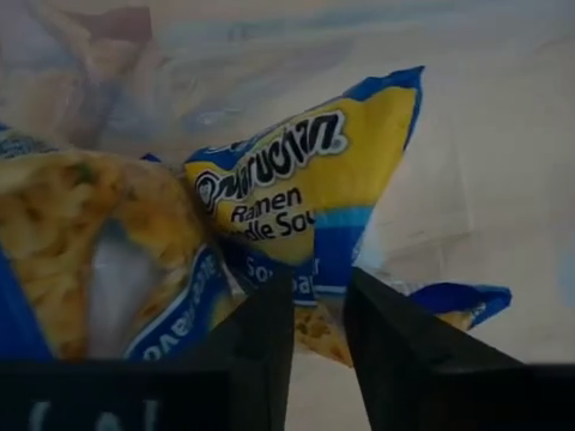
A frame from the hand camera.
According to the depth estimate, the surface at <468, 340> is 6.5 centimeters from the camera.
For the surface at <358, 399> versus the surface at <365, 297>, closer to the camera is the surface at <365, 297>.
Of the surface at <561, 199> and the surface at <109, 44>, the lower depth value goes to the surface at <109, 44>.
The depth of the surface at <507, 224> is 24.2 centimeters.
